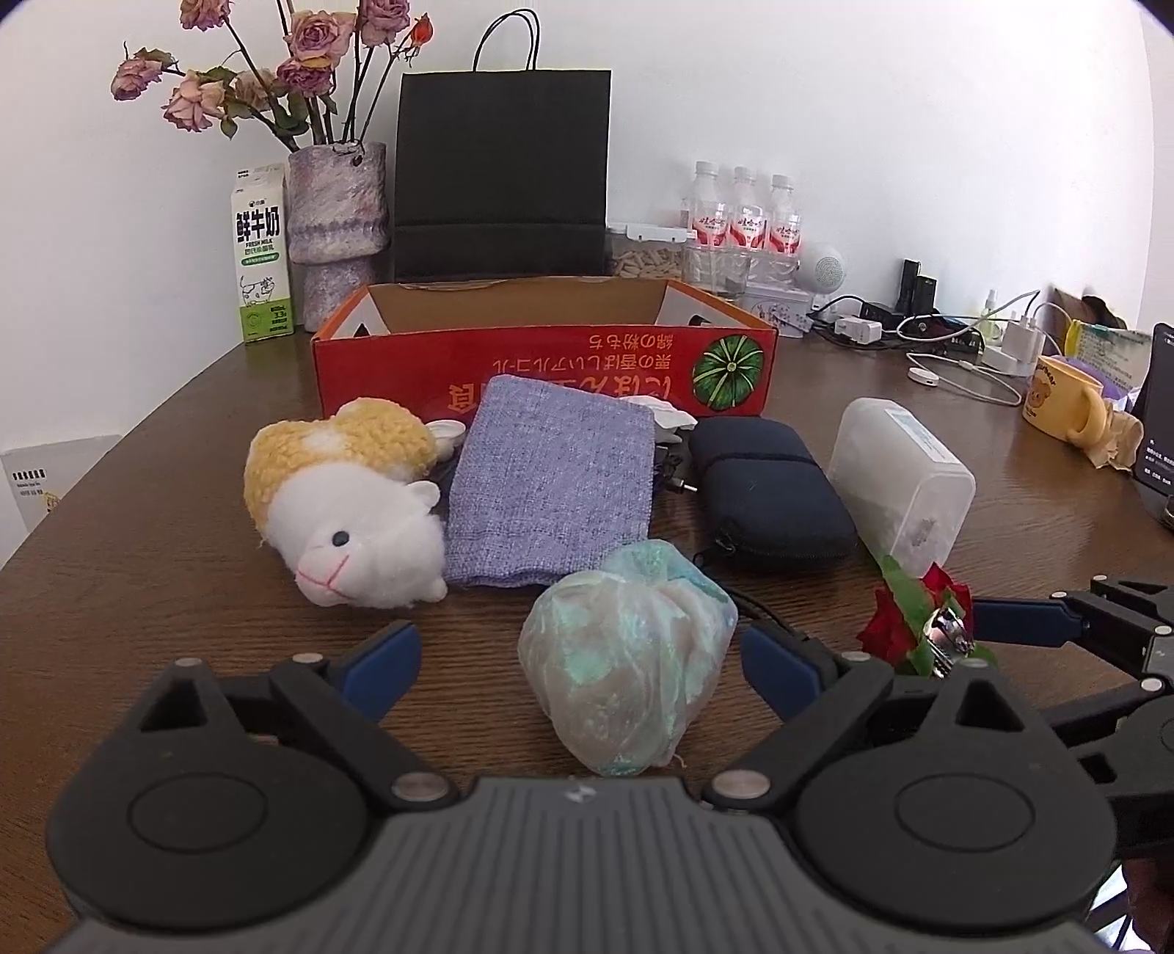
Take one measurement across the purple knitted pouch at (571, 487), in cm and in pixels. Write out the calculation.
Real span ≈ 9.4 cm
Edges: (453, 478), (651, 494)
Span in the image = √((651 - 453)² + (494 - 478)²) = 199 px
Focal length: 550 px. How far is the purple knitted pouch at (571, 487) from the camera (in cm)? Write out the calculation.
Depth = focal length × real span / span in the image = 550 × 9.4 / 199 = 26.0 cm
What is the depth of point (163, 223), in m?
0.574
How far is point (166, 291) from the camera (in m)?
0.628
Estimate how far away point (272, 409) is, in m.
0.402
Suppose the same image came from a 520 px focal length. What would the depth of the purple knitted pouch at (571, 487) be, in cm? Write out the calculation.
Depth = focal length × real span / span in the image = 520 × 9.4 / 199 = 24.6 cm
